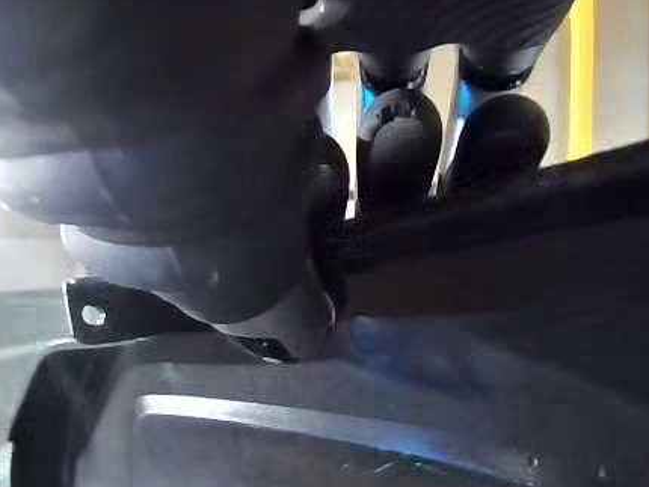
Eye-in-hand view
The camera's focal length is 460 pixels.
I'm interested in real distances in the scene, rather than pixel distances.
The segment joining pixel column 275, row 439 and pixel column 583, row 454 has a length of 76 millimeters.
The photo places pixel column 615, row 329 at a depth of 92 millimeters.
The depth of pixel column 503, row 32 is 79 millimeters.
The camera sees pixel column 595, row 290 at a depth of 88 millimeters.
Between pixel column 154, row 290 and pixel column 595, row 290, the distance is 81 millimeters.
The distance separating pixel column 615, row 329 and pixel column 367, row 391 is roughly 55 millimeters.
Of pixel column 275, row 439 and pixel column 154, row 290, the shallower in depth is pixel column 154, row 290.
